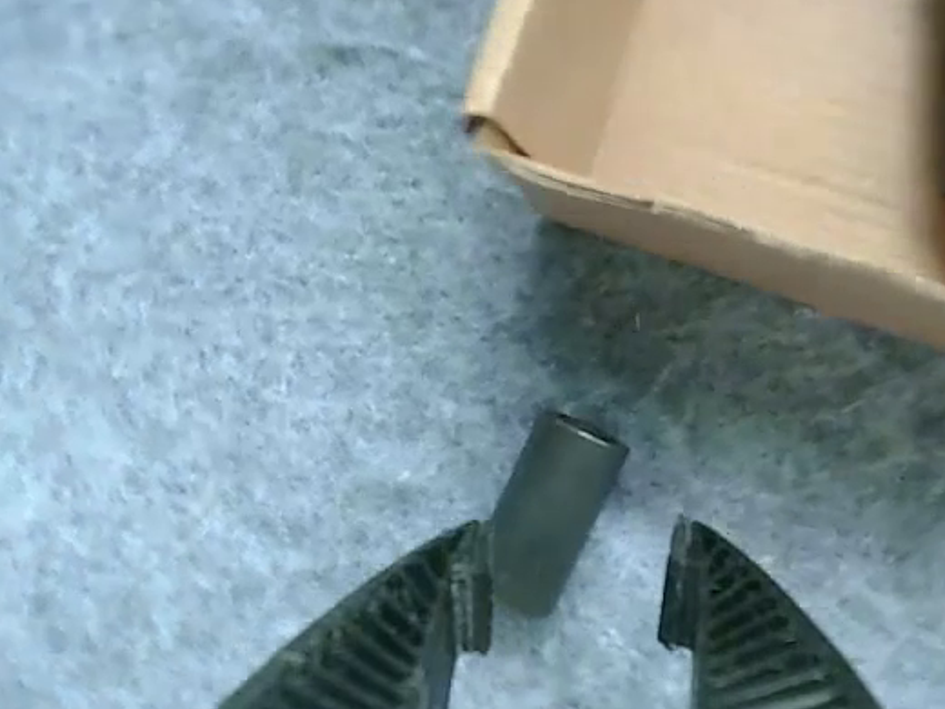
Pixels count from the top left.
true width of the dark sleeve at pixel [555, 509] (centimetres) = 1.7
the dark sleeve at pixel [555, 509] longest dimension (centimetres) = 3.6
